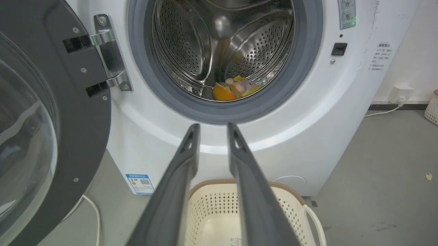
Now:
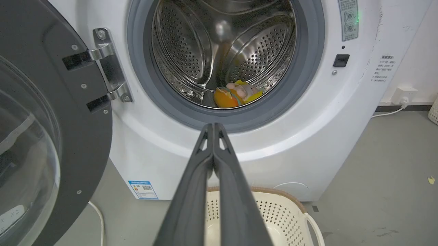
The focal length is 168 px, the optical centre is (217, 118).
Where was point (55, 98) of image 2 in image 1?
[55, 81]
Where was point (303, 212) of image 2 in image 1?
[302, 204]
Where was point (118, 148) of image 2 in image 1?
[117, 139]
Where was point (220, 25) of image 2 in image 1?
[219, 21]
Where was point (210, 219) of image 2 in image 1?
[209, 214]
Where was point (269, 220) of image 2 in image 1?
hidden
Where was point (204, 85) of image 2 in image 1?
[203, 81]
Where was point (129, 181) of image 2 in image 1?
[127, 175]
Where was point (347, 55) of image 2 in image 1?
[345, 44]
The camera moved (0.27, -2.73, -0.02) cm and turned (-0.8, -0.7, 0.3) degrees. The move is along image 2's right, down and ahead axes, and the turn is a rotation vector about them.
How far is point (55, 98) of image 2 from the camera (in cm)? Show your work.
Same point in image 1: (55, 81)
Lens distortion: too large to triangulate
Estimated depth ≈ 23.3 cm
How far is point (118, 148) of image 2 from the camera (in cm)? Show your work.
Same point in image 1: (117, 139)
Lens distortion: small
With the camera's turn undone = (117, 139) rotated by (0.8, 0.7, -0.3) degrees = (120, 137)
Parallax in y = 137 - 148 = -11 px
Pixels from centre = 137 - 118 = 19 px
Depth = (focal length × move down - pixels from centre × move ahead) / parallax = (168 × (-2.73) - 19 × (-0.02)) / (-11) = (-458.64 - (-0.38)) / (-11) = -458.26 / (-11) = 41.7 cm
